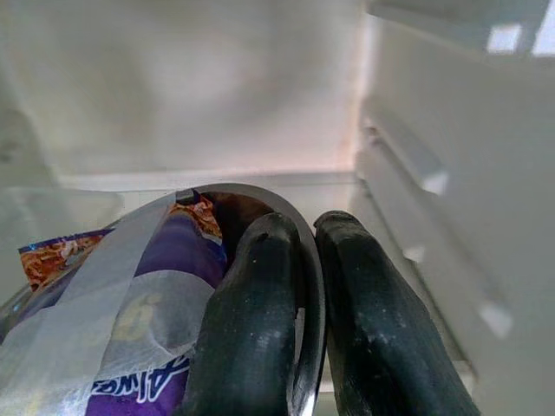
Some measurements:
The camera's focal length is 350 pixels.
What is the distance between the camera and pixel [211, 125] in centimetres? Somewhere near 35.7 cm.
What's the camera depth reading for the purple snack packet near [139, 320] in centimetres? It's roughly 8.5 cm from the lens.
Compute the depth of pixel [81, 365] in camera coordinates. (Unit: centimetres) Depth: 8.1 cm.
Give me the range from the camera to the bowl near [261, 204]. (Unit: centimetres) About 13.5 cm from the camera.
